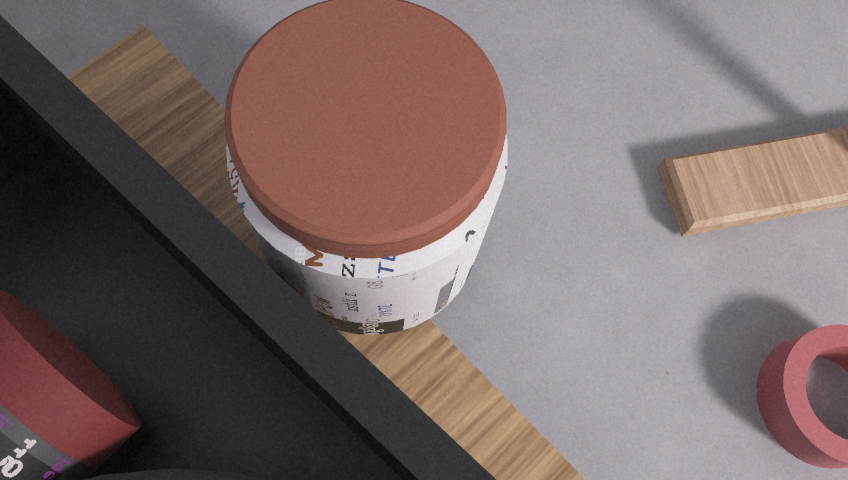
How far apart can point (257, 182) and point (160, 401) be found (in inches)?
4.32

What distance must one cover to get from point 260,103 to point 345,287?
54mm

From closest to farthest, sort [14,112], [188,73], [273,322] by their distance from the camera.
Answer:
1. [273,322]
2. [14,112]
3. [188,73]

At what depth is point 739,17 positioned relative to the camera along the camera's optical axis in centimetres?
31.8

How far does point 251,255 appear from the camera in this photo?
191mm

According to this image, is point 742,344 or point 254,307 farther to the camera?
point 742,344

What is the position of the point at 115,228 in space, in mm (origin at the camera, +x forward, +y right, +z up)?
(267, -114, 4)

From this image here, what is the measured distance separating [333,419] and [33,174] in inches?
5.76

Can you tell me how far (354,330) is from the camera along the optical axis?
25.0 centimetres

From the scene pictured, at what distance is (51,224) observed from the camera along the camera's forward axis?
266 mm

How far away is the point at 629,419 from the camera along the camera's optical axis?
0.256 meters

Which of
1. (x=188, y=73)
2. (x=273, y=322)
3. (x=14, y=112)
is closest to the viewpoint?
(x=273, y=322)

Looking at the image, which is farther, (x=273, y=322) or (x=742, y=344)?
(x=742, y=344)

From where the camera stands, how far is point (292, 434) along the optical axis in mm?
245

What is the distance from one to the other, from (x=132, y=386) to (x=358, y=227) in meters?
0.124

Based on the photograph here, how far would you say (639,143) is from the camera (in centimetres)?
29.4

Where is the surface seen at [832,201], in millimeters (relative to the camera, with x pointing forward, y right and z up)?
(278, 157, 15)

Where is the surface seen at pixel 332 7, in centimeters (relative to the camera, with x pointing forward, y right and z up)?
(19.5, -2.5, 6.3)

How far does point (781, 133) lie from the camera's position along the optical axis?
0.981 ft

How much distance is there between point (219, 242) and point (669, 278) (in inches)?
6.68

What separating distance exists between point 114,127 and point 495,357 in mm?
147

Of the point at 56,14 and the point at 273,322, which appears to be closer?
the point at 273,322

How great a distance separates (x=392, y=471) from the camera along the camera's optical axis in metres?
0.243
